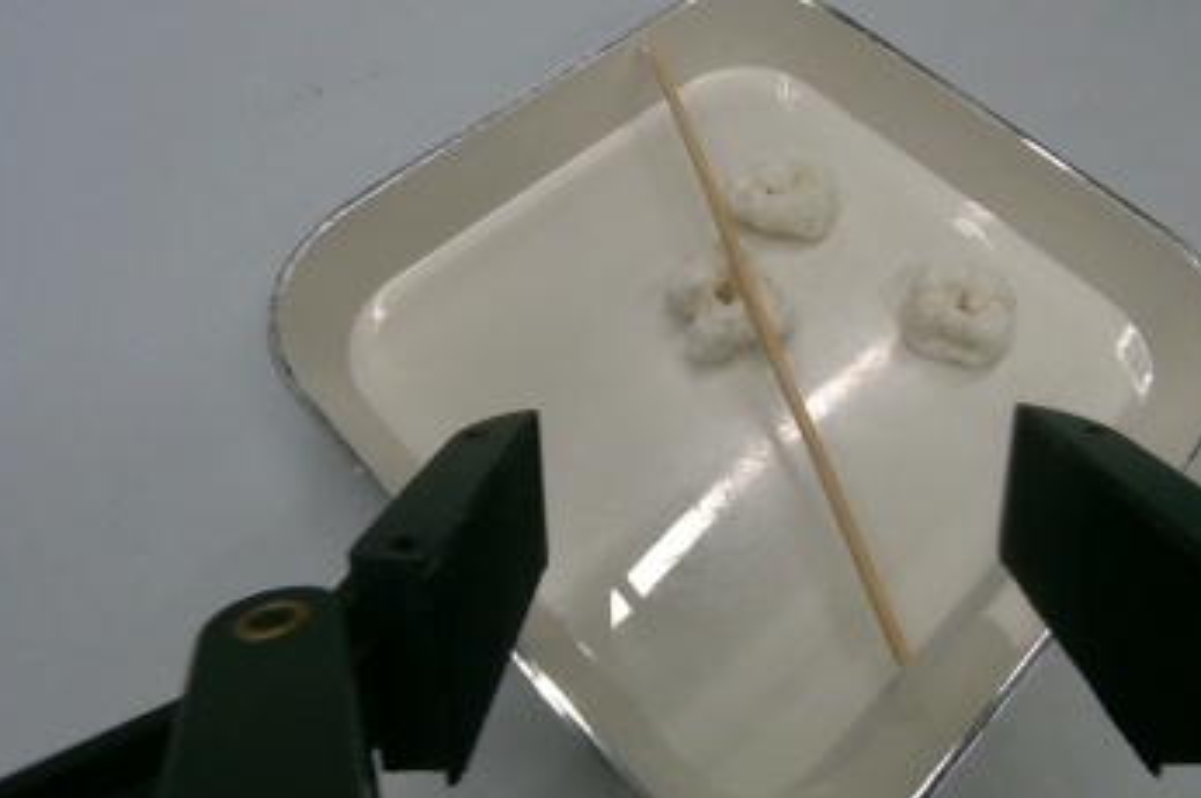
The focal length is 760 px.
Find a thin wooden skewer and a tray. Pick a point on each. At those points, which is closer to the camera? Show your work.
Thin wooden skewer: at (657, 64), depth ≈ 18.3 cm
Tray: at (470, 307), depth ≈ 16.3 cm
Comparison: 16.3 < 18.3
Answer: tray
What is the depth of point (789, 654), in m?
0.134
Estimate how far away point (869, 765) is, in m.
0.122
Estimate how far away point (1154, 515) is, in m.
0.071
